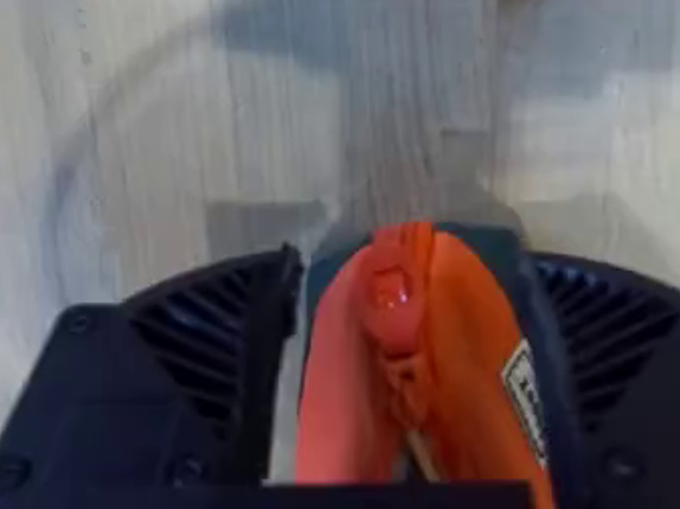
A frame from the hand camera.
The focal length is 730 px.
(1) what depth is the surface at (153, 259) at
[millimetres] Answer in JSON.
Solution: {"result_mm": 275}
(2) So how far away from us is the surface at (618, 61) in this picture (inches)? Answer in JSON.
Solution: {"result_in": 9.5}
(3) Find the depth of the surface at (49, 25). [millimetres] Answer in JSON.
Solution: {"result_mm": 251}
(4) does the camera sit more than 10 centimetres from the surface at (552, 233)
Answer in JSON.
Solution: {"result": true}
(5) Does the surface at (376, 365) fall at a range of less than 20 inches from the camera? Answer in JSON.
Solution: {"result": true}
